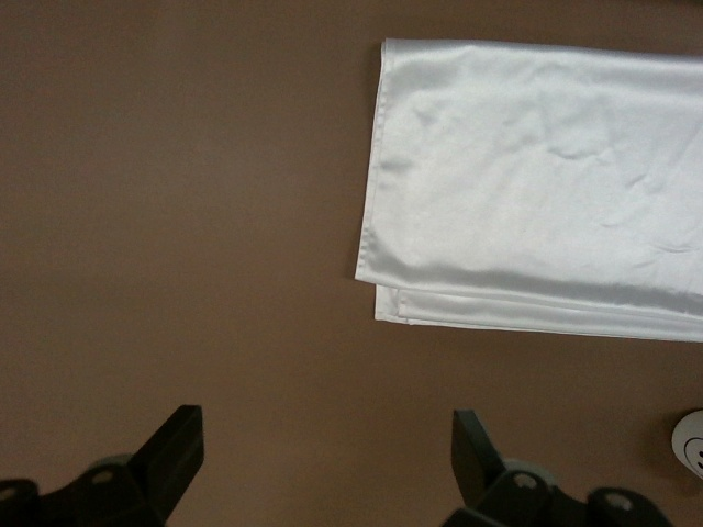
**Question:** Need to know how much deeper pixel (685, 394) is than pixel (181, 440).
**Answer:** 44.2 centimetres.

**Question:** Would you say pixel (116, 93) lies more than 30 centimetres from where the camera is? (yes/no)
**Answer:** Yes.

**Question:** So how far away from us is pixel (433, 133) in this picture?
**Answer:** 54.1 centimetres.

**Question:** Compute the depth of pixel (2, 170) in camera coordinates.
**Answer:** 56.3 centimetres.

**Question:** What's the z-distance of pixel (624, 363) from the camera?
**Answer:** 57.2 centimetres.

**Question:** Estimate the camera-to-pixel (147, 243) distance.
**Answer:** 57.0 centimetres.

